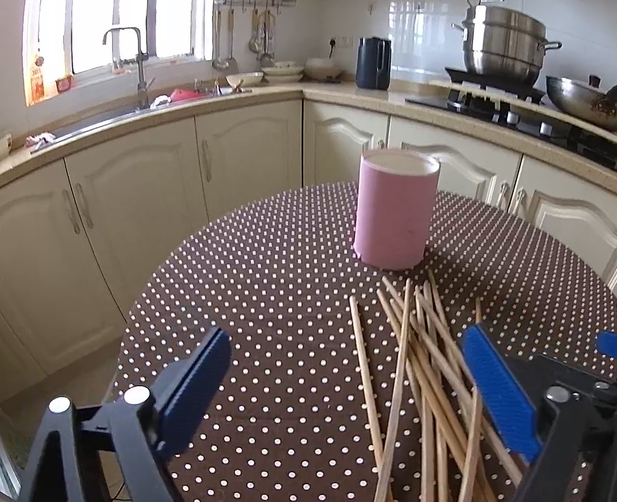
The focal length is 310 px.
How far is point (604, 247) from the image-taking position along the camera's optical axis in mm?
484

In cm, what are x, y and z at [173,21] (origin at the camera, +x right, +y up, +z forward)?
(-71.3, 111.4, 112.3)

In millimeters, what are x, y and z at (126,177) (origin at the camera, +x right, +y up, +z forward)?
(-550, 211, 795)

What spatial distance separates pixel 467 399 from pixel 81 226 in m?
0.993

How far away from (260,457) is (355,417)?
0.072m

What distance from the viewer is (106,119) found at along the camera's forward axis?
1067mm

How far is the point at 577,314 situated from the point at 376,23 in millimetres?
1633

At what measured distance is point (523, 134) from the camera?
60.0cm

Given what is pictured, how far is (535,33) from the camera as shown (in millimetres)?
560

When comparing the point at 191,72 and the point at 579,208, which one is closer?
the point at 579,208

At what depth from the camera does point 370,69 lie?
1.088m

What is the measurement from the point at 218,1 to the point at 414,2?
95.5 cm

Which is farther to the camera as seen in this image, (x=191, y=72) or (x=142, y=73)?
(x=191, y=72)

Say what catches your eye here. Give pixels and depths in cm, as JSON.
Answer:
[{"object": "table", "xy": [268, 290], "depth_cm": 30.4}]

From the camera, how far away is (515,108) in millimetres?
699

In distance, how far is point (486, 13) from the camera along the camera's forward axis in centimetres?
60.9

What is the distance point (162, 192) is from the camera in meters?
0.904

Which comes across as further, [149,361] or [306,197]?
[306,197]
